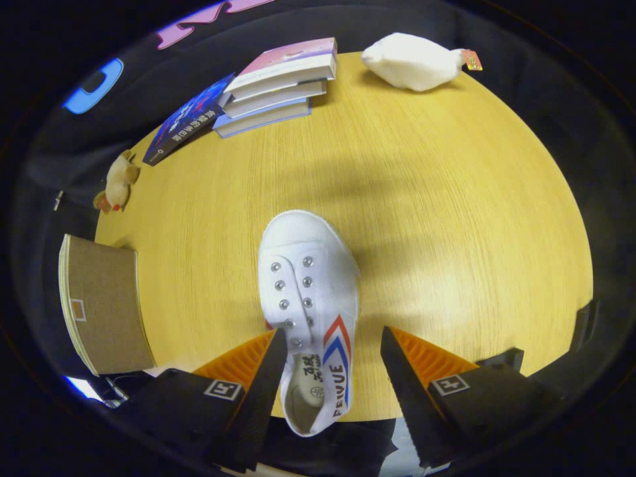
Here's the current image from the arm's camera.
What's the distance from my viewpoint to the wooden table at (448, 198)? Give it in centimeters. That's 19.4 centimeters.
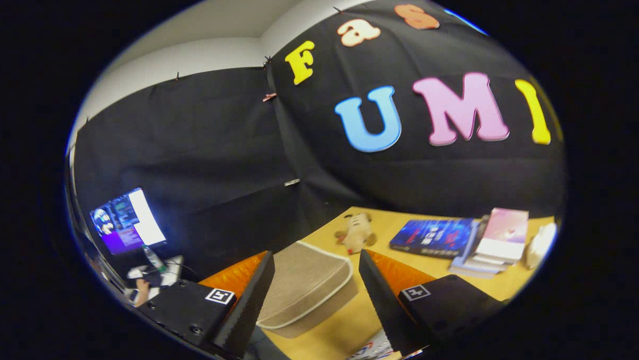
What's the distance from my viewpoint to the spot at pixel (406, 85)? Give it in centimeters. That's 55.7 centimeters.
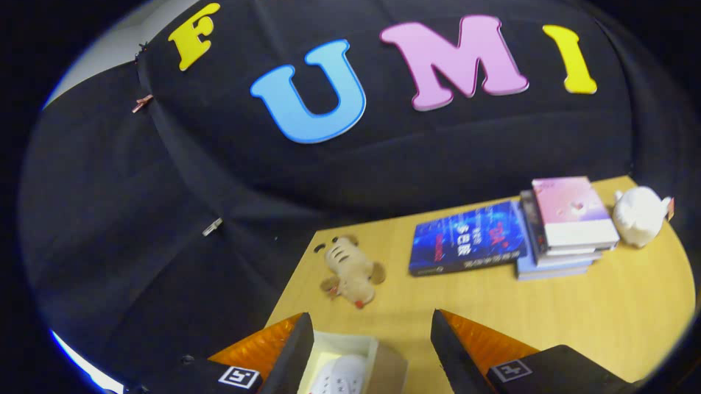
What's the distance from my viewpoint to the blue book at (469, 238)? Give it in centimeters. That's 48.8 centimeters.
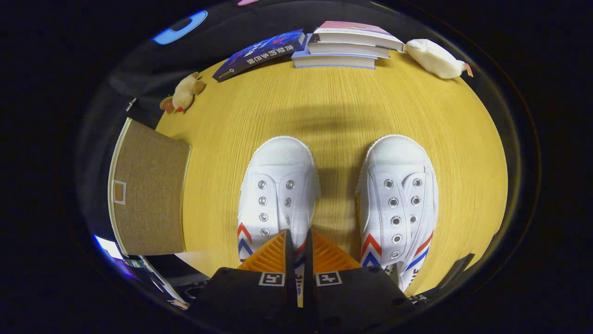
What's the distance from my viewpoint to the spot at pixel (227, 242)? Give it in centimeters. That's 19.5 centimeters.
